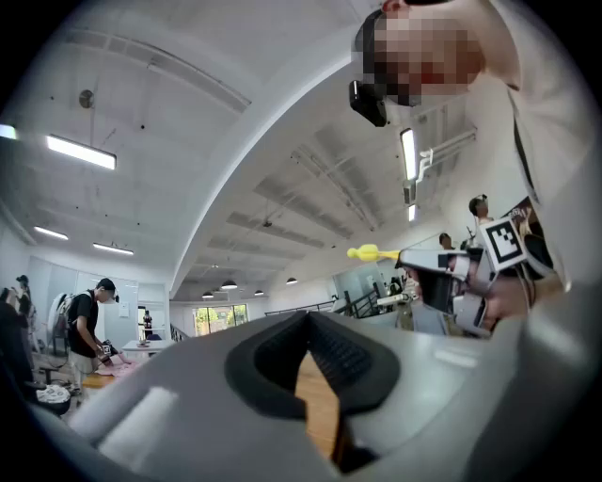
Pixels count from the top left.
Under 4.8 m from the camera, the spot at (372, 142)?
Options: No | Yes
Yes
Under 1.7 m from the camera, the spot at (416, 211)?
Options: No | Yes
No
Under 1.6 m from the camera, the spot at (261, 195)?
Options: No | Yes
No
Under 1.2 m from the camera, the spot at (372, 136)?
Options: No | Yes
No
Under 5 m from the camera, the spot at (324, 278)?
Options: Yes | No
No
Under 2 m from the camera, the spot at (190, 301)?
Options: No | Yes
No
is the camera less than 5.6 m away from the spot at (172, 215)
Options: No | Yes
Yes
